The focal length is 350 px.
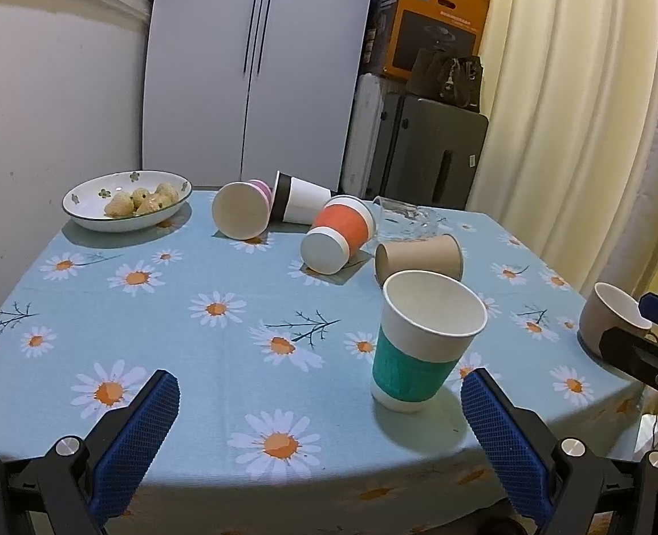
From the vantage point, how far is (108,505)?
0.053 metres

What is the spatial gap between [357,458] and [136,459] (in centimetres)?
17.3

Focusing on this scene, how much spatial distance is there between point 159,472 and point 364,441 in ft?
0.456

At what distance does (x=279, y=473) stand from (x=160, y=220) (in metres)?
0.362

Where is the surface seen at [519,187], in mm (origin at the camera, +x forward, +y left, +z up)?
(1142, -703, 298)

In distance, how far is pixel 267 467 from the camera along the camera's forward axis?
193mm

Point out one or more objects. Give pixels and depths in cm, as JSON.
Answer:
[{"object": "pink cup", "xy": [240, 209], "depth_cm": 42.9}, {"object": "beige mug", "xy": [612, 319], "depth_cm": 30.6}, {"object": "tan cup", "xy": [418, 259], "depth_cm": 37.3}, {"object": "daisy tablecloth", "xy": [206, 327], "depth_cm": 29.8}, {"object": "black-and-white cup", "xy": [300, 197], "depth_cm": 47.4}, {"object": "teal-and-white paper cup", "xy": [421, 344], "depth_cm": 20.7}]

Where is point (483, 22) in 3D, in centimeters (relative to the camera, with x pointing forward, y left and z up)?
(117.3, -68.9, 108.8)

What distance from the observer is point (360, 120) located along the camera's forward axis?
61.79 inches

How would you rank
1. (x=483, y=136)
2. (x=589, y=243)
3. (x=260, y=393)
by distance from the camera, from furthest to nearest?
1. (x=483, y=136)
2. (x=589, y=243)
3. (x=260, y=393)

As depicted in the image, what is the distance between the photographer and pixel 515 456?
2.78 inches

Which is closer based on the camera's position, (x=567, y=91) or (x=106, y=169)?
(x=567, y=91)

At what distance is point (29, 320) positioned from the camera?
245 mm

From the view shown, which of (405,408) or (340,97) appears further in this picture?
(340,97)

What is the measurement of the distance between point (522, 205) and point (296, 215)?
1.007 meters

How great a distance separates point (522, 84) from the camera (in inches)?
41.51

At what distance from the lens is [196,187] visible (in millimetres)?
1620

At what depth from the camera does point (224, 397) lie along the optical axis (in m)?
0.237
